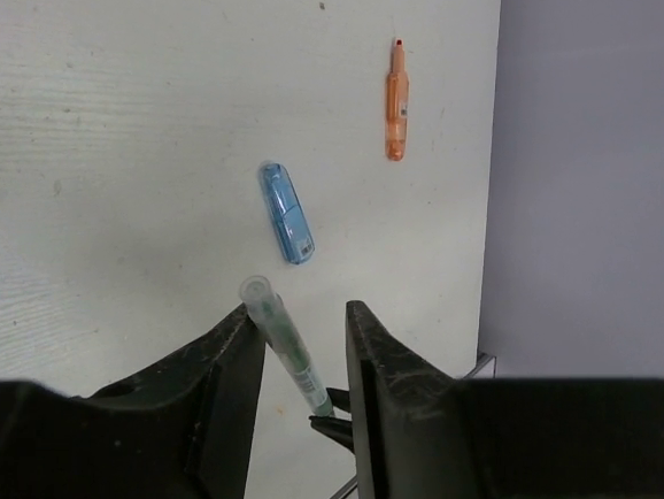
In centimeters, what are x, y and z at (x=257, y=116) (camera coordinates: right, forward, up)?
(-5.5, 33.2, 9.7)

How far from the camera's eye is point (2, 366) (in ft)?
0.736

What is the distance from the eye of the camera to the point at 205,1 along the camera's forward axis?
0.936 feet

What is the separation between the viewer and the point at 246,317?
0.133 meters

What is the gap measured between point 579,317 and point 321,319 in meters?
0.502

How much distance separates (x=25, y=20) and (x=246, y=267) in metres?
0.198

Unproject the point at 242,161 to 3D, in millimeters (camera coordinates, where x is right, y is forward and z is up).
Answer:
(-65, 327, 64)

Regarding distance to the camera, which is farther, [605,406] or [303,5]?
[303,5]

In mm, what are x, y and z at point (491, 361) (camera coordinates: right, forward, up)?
(286, 812, -202)

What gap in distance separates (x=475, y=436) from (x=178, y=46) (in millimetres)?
293

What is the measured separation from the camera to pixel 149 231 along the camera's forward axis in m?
0.278

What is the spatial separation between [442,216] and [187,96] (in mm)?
389

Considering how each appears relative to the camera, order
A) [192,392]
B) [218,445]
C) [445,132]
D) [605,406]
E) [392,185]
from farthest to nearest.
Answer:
1. [445,132]
2. [392,185]
3. [218,445]
4. [192,392]
5. [605,406]

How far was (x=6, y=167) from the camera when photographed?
0.705ft

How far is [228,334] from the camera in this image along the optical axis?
11.5 cm

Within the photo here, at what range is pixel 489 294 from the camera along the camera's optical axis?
801 mm

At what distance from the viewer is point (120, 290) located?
26.8cm

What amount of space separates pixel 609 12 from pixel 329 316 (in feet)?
1.853

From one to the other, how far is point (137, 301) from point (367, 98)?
0.914ft

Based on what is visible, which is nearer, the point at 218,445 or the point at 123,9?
the point at 218,445

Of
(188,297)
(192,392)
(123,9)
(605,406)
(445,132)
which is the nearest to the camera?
(605,406)

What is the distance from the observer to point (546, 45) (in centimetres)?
66.6
